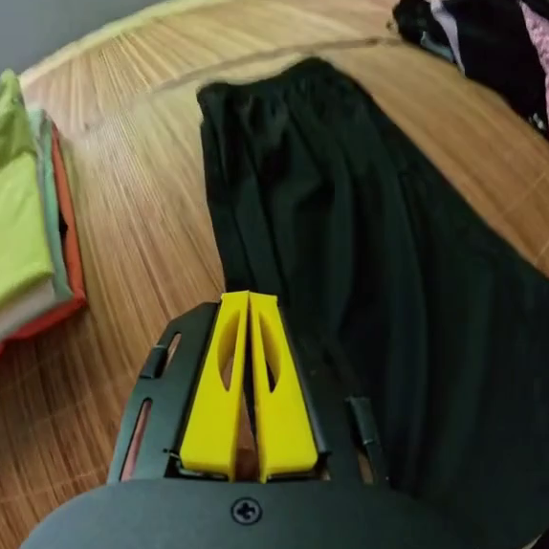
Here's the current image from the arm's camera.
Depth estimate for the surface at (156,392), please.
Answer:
2.8 inches
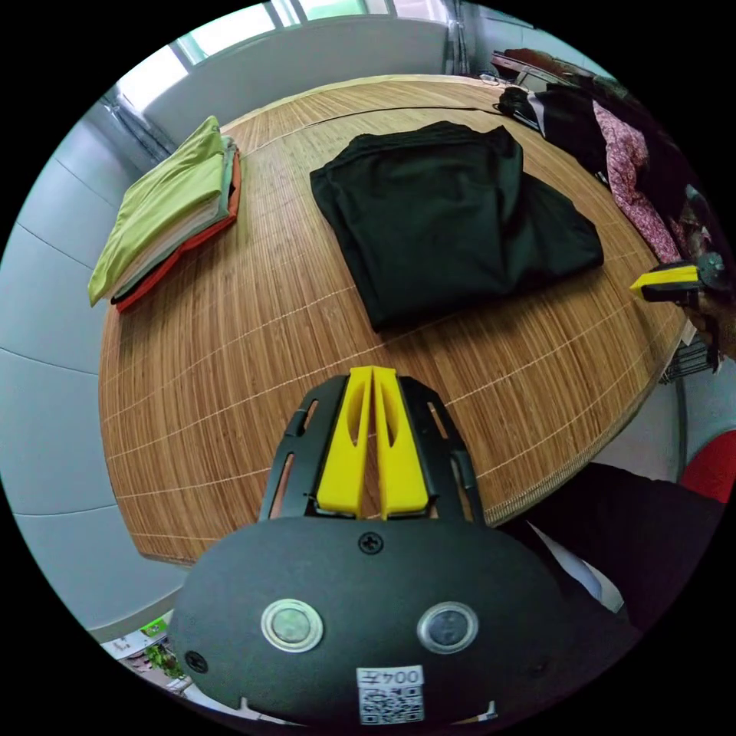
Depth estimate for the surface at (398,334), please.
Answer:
7.3 inches
